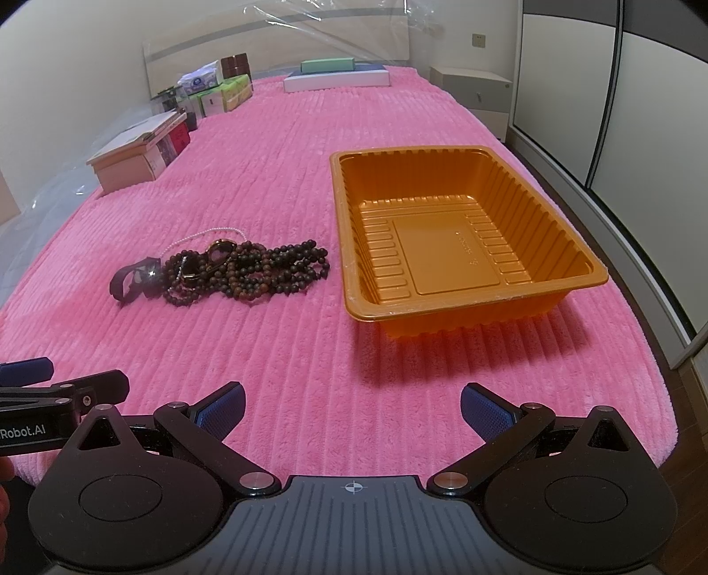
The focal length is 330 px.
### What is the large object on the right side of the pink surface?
It is an empty orange plastic tray.

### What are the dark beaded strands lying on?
The dark beaded strands are lying on the pink ribbed cover.

### quick check: the empty orange plastic tray @ (354, 291) or the pinkish box @ (132, 159) closer to cam?
The empty orange plastic tray.

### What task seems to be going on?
Probably picking up accessories and putting them in a container.

